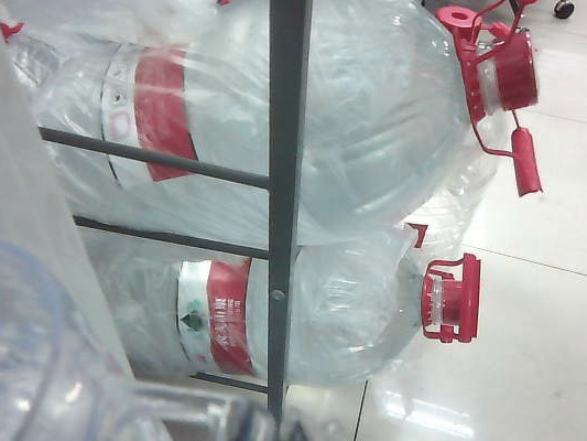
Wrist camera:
> Distance between the surface at (x=584, y=299) and the surface at (x=379, y=213) please
I need it in m. No need to be exact. Tell me briefly.
About 0.74 m, straight-line.
> Give me the direct distance from the surface at (x=473, y=201) to the surface at (x=235, y=296). I need it in m. No need to be exact. Tell me briefly.
Just about 0.43 m.
> is the surface at (x=235, y=296) behind the surface at (x=584, y=299) depth-wise
no
> What's the range from the camera to the surface at (x=301, y=335) (m)? No need to be exact. Tell me briefly.
Somewhere near 0.60 m.
> The surface at (x=379, y=213) is how far from the camera (m)? No need to be exact. Tell me briefly.
It's about 0.43 m away.
